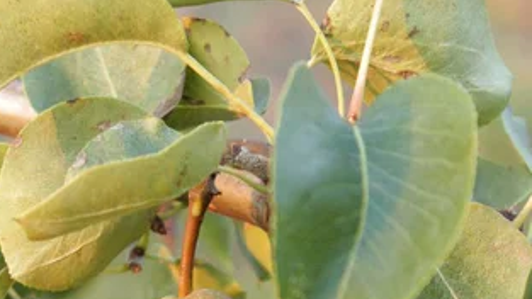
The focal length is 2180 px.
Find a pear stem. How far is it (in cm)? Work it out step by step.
Location: (194, 230)
Edge pixels: (181, 298), (211, 174)
Apparent size = √((211 - 181)² + (298 - 174)²) = 128 px
Actual size ≈ 2.7 cm
Depth = focal length × actual size / apparent size = 2180 × 2.7 / 128 = 46.0 cm
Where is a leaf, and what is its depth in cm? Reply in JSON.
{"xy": [366, 206], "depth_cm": 38.6}
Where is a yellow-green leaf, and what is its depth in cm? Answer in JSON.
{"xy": [21, 41], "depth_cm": 43.8}
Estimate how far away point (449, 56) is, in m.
0.466
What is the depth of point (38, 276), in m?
0.451
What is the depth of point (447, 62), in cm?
46.6
